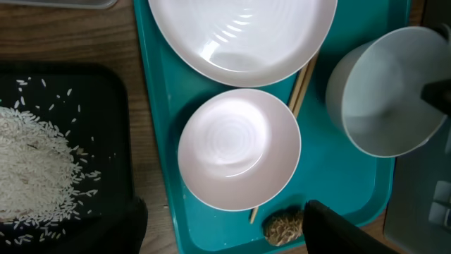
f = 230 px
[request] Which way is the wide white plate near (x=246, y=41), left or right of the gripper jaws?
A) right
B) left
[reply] A
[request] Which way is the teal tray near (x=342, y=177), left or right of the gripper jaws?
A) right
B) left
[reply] A
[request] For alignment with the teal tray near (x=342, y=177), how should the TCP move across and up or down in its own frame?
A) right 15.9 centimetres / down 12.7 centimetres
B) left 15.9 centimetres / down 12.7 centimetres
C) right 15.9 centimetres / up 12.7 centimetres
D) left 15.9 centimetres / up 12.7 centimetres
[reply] A
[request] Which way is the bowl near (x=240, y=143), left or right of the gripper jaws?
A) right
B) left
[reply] A
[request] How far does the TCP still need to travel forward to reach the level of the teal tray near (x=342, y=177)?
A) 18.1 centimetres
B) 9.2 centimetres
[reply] A
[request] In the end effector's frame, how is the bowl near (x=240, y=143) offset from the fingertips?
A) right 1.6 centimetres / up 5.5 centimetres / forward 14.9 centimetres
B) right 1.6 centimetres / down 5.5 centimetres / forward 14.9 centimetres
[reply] B
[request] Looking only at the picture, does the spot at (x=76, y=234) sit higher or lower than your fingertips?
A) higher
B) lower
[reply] B
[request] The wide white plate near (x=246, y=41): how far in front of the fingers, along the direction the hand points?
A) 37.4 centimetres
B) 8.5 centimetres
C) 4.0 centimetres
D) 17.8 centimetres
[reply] D
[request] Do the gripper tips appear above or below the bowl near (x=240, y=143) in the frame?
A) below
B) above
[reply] A
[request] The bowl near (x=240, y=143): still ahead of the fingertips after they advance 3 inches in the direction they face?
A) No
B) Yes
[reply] B
